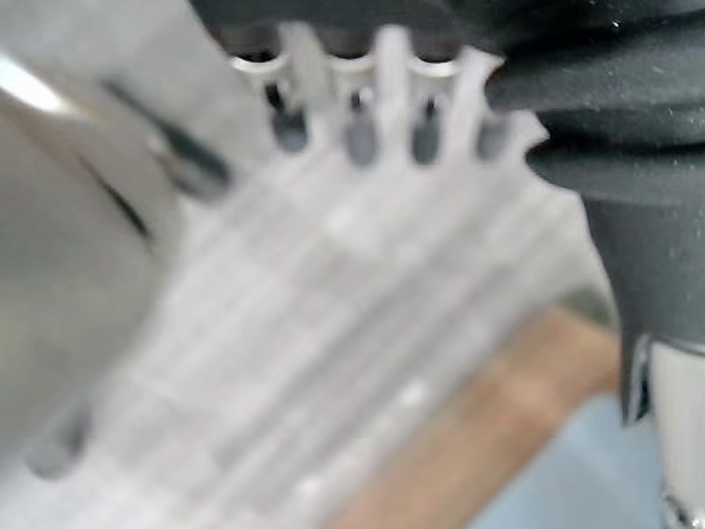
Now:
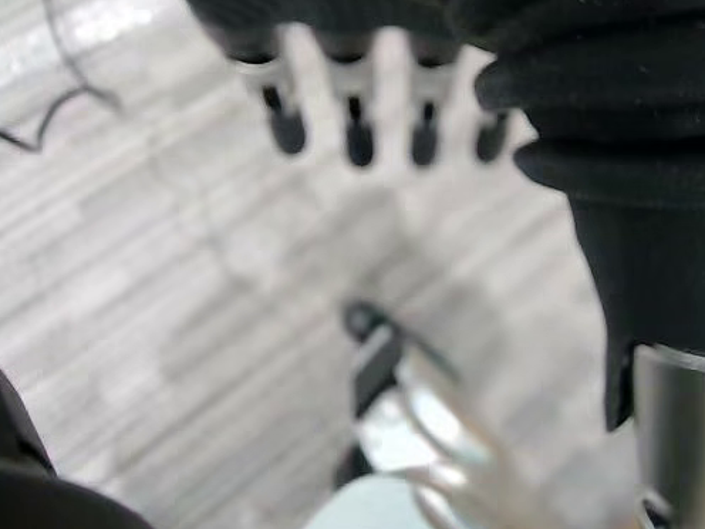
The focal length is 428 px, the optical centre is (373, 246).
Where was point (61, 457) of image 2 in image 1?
out of view
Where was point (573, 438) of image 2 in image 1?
[465, 262]
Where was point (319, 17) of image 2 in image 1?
on the gripper
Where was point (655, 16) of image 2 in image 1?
on the gripper
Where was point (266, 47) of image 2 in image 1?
on the gripper
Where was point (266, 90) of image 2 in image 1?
on the gripper
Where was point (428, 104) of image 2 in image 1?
on the gripper
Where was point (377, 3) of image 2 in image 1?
on the gripper
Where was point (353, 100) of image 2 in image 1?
on the gripper
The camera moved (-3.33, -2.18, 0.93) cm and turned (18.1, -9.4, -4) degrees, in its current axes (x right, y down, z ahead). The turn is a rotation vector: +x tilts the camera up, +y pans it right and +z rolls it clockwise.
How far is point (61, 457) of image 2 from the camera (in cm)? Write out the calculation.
Same point in image 1: out of view, so can't triangulate
Depth by eye ~ 53.8 cm
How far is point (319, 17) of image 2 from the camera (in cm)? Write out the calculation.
Same point in image 1: it moves with the camera, so can't triangulate
Depth by eye ~ 10.0 cm
